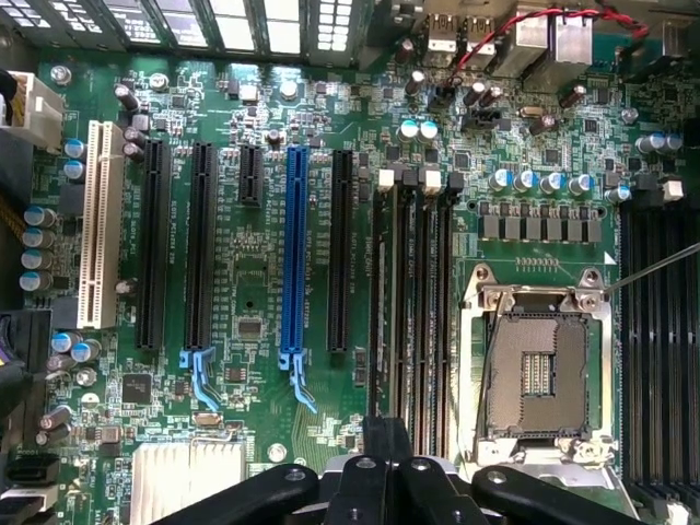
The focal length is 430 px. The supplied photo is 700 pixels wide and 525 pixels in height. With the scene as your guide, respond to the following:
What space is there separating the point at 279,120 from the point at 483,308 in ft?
0.425

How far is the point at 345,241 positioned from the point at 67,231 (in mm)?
121

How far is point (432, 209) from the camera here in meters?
0.200

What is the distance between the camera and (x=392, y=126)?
0.671 ft

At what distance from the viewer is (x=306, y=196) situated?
19.3cm

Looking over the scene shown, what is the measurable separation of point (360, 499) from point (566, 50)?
19.3 centimetres

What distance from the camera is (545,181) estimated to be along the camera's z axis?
0.206 metres

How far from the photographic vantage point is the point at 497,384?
0.201m

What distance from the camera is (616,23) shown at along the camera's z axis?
19.4 centimetres

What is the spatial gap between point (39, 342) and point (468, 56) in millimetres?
212

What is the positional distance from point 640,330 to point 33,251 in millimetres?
278

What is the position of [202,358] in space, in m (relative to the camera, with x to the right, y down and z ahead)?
(-0.061, 0.038, 0.178)

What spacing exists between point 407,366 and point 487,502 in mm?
109

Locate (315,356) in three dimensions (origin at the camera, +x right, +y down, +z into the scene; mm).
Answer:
(-15, 40, 195)

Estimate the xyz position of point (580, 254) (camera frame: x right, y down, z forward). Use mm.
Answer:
(113, -7, 210)

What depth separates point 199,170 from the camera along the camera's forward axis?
0.608ft

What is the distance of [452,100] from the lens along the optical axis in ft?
0.643

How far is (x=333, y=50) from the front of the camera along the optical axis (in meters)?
0.190
